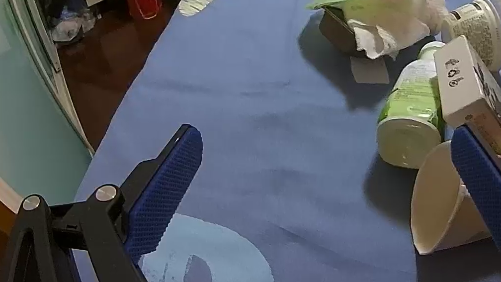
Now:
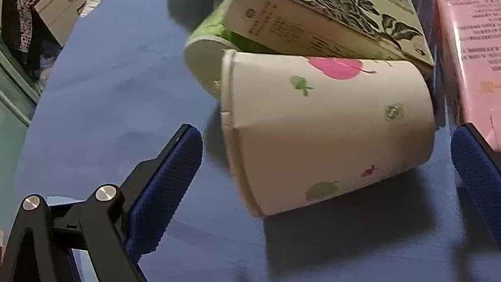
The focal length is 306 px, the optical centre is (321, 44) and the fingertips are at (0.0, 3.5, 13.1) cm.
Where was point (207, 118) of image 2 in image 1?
[365, 173]
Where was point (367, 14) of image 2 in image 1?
out of view
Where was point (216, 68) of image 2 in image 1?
[409, 141]
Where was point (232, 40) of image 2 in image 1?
[438, 126]
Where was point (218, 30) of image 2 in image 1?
[430, 116]
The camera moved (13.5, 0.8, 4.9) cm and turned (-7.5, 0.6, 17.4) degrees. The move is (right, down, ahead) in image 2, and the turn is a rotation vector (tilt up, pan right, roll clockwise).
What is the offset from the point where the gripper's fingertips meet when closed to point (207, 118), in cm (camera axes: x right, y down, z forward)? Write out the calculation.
Match in image 1: (365, 173)
Lens distortion: too large to triangulate
Depth ≈ 19.3 cm
Right of the camera ≈ -7.8 cm
Down from the camera ≈ 5.0 cm
From the fingertips = (right, down, depth) − fingertips = (-7.8, 5.0, 19.3) − (0.0, 3.5, 13.1) = (-7.8, 1.5, 6.2) cm
If I closed now, would that point be between the fingertips? no
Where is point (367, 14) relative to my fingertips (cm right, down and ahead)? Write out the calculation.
Match in image 1: out of view, so can't triangulate
Depth ≈ 16.3 cm
Right of the camera = (x − centre x) × depth / focal length = (367 − 321) × 16.3 / 306 = 2.5 cm
Down from the camera = (y − centre y) × depth / focal length = (14 − 44) × 16.3 / 306 = -1.6 cm
From the fingertips = (right, down, depth) − fingertips = (2.5, -1.6, 16.3) − (0.0, 3.5, 13.1) = (2.5, -5.1, 3.2) cm
If I closed now, would that point be between the fingertips? no
